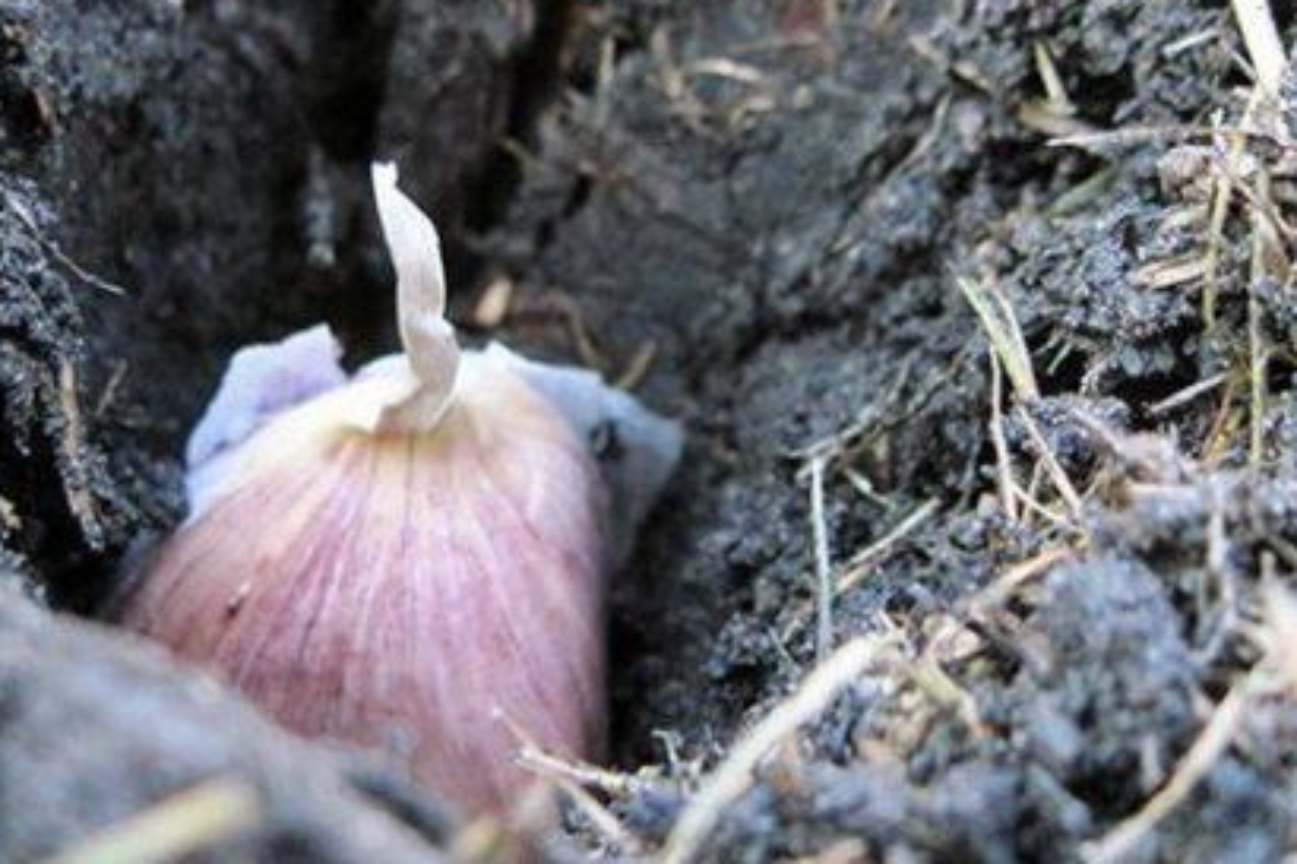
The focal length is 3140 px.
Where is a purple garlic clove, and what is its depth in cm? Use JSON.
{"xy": [409, 539], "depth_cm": 15.0}
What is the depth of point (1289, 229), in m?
0.142
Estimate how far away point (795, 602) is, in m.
0.154
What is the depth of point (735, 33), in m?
0.178
